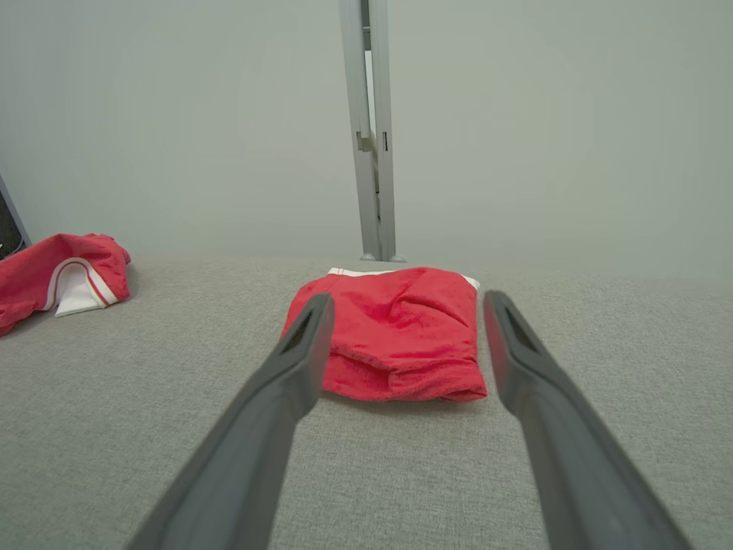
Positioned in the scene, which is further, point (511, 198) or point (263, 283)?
point (511, 198)

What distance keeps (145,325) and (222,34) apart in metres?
0.618

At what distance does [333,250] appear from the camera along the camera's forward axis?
881 millimetres

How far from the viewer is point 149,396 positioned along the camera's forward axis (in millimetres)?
308

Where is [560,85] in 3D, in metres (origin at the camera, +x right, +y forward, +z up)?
(0.337, 0.624, 0.329)

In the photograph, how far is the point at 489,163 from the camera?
2.332 feet

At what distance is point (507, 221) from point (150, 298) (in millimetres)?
631

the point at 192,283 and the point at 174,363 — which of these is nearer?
the point at 174,363

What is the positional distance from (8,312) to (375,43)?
656 mm

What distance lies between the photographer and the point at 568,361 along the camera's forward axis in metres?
0.302

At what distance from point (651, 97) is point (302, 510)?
78.0 centimetres

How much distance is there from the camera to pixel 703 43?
0.542 meters

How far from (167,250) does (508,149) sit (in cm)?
86.0

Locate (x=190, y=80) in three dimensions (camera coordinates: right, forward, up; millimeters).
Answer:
(-361, 791, 401)

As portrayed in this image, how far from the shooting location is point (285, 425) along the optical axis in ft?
0.252

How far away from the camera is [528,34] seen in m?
0.604

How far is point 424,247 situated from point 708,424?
2.031 ft

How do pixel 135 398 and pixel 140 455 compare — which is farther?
pixel 135 398

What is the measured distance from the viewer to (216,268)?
0.529 metres

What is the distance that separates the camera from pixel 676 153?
61.9 cm

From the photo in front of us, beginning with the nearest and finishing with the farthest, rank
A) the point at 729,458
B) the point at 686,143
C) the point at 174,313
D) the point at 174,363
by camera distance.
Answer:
the point at 729,458, the point at 174,363, the point at 174,313, the point at 686,143

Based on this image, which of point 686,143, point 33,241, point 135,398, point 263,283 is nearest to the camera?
point 135,398

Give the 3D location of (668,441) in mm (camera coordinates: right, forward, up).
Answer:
(199, 229, -110)
